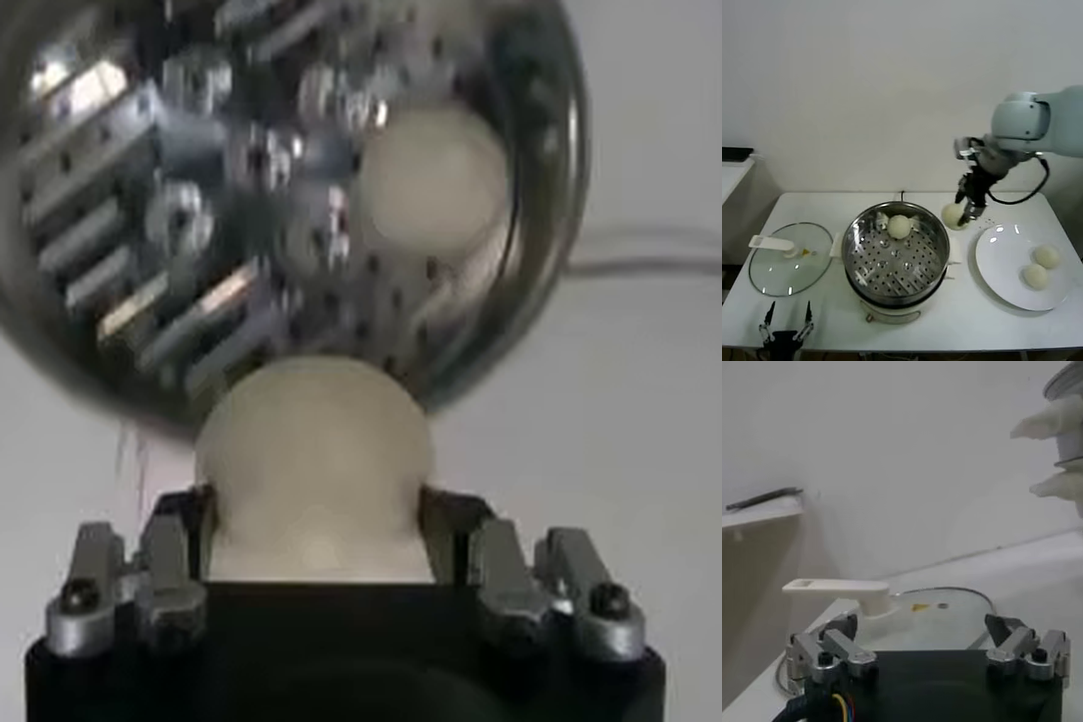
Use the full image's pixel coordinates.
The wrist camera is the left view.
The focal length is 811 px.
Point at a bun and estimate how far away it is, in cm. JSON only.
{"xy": [435, 184], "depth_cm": 39.2}
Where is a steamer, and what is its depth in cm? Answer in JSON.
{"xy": [16, 16], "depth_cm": 40.6}
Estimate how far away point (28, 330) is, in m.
0.335
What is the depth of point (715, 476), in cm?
58.8
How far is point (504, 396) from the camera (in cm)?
57.8
